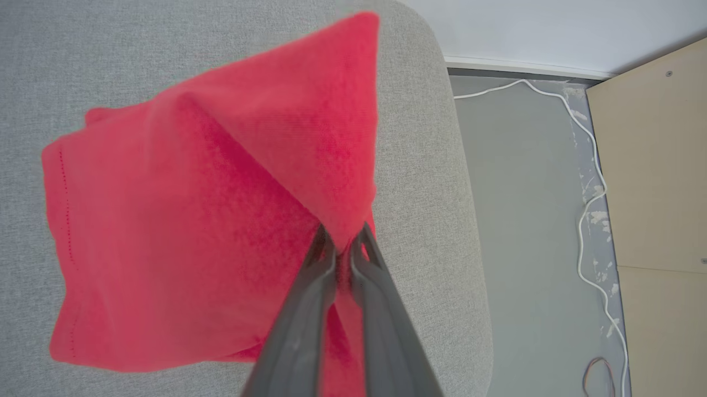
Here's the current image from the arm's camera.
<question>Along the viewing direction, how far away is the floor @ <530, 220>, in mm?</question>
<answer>801 mm.</answer>
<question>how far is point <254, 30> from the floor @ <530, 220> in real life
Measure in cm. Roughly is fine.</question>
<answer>86 cm.</answer>
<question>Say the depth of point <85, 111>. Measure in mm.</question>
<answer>190 mm.</answer>
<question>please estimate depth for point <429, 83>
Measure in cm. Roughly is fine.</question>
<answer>31 cm.</answer>
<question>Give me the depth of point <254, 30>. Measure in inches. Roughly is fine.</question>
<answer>10 in.</answer>
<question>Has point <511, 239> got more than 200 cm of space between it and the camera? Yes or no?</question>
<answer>No.</answer>
